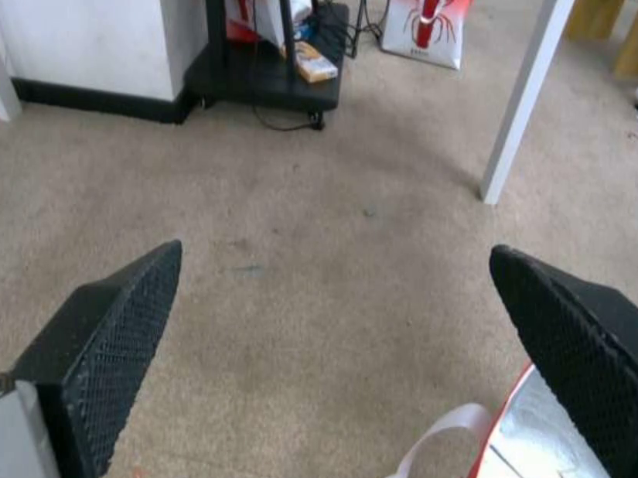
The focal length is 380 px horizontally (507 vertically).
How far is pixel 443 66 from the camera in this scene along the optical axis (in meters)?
1.393

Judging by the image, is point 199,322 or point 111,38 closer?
point 199,322

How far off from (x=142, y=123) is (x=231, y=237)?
42.4 centimetres

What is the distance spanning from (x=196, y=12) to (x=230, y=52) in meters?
0.120

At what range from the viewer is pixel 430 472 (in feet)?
1.590

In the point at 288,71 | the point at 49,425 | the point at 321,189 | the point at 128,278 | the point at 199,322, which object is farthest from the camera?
the point at 288,71

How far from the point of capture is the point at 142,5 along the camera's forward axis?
0.833 meters

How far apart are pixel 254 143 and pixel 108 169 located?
341 millimetres

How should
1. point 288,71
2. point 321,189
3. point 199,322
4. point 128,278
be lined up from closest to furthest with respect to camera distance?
point 128,278
point 199,322
point 321,189
point 288,71

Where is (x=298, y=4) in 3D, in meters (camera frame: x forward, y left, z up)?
(1.059, 0.056, 0.500)

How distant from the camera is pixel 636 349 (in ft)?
0.253

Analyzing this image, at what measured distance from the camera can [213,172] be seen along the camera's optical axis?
2.817 ft

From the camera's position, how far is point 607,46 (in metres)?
1.700

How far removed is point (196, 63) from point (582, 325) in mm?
1094

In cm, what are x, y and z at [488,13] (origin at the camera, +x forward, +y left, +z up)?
(188.5, -84.5, 84.3)

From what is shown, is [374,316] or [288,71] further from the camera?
[288,71]

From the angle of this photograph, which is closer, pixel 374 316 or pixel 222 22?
pixel 374 316

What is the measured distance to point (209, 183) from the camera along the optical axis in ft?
2.733

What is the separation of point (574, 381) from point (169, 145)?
0.946m

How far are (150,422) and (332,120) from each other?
76.2cm

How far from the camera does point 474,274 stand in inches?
28.61

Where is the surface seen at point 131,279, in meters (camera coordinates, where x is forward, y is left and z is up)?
(0.087, 0.045, -0.007)

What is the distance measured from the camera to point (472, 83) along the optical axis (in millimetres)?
1317
